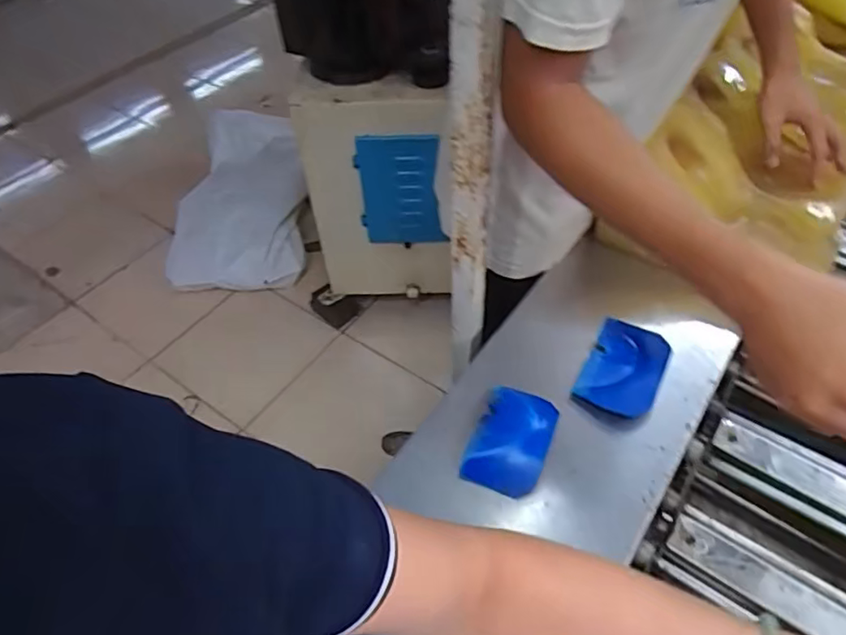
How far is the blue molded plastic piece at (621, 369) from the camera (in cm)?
63.2
